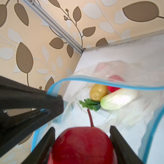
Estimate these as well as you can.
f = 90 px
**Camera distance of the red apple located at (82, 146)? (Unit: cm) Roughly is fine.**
The red apple located at (82, 146) lies at roughly 7 cm from the camera.

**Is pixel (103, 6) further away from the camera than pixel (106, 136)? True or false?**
True.

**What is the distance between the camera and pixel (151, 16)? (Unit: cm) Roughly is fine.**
Pixel (151, 16) has a depth from the camera of 31 cm.

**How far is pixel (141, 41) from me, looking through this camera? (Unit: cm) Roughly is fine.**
The depth of pixel (141, 41) is 36 cm.

